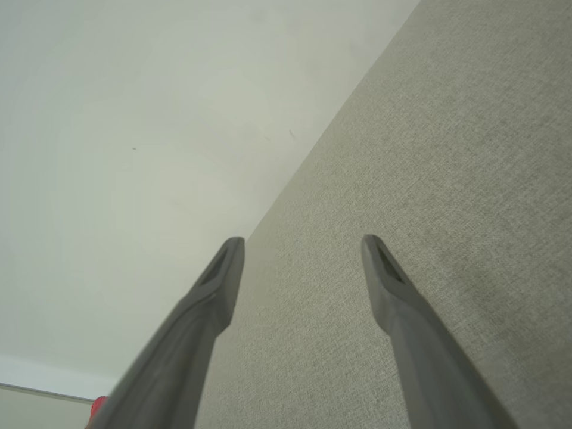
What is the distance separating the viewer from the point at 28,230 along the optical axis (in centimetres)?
72.0

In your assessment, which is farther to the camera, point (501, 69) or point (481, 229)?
point (501, 69)

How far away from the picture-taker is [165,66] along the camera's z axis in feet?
1.73

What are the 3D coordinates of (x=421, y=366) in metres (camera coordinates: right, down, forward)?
(0.031, 0.034, 0.060)

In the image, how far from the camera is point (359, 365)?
0.558 ft

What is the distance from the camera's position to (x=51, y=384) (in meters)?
1.01

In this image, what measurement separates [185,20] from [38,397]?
4.050 ft

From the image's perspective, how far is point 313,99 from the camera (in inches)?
21.55

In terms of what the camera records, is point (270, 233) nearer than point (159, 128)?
Yes

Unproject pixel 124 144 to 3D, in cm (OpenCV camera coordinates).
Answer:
(-31.5, -13.6, 60.3)

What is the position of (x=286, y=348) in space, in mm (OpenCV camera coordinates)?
(0, 115, 240)

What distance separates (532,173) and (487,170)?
0.02 m

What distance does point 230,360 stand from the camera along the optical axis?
32.6 centimetres

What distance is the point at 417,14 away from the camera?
0.31 metres

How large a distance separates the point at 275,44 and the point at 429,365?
1.795ft

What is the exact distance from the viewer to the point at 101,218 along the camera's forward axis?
70.2 cm

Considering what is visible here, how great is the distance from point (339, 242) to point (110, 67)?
525 millimetres

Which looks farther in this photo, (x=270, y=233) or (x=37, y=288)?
(x=37, y=288)

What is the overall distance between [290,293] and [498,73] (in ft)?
0.75

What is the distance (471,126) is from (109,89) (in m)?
0.59

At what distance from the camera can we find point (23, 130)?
588mm

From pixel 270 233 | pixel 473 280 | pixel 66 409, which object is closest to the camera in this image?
pixel 473 280

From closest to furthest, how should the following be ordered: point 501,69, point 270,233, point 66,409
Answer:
point 501,69, point 270,233, point 66,409
